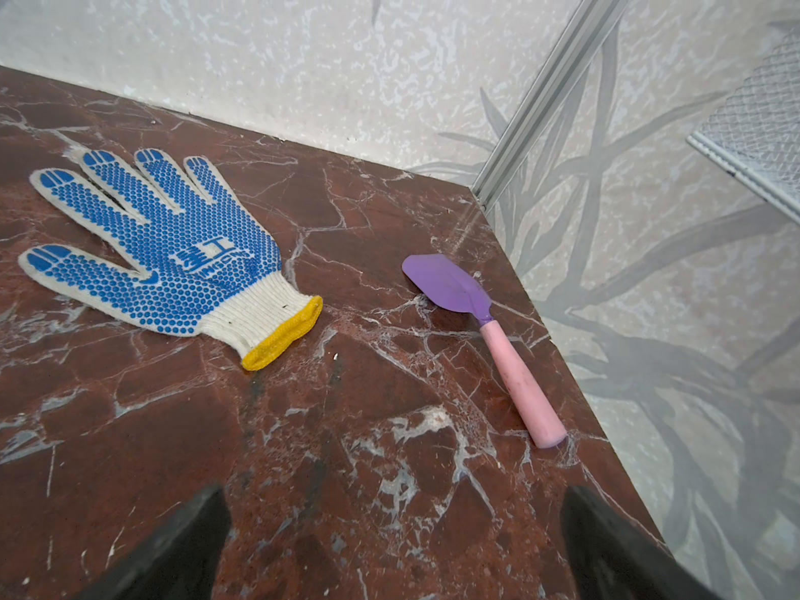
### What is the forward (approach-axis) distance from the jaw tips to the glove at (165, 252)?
17.6 cm

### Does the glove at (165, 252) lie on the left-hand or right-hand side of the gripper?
Left

